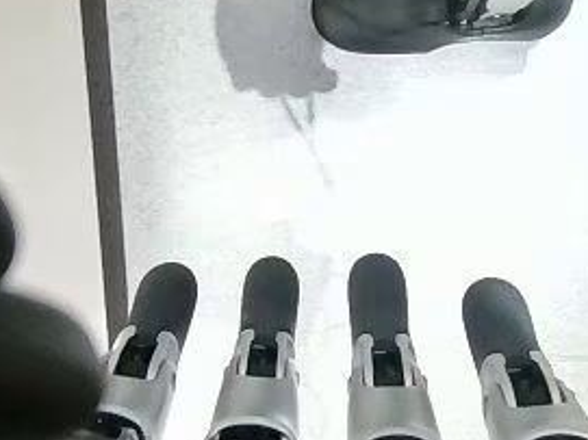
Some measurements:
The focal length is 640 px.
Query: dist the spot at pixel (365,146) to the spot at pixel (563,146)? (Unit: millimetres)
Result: approximately 144mm
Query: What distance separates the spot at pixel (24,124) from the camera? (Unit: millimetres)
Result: approximately 361mm
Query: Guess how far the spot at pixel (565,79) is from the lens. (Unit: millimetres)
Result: approximately 486mm
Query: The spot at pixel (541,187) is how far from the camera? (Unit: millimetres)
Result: approximately 493mm
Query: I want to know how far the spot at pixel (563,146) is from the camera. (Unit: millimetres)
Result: approximately 489mm
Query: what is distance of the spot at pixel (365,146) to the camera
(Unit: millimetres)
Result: approximately 498mm
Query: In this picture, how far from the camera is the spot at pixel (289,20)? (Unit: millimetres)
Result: approximately 491mm
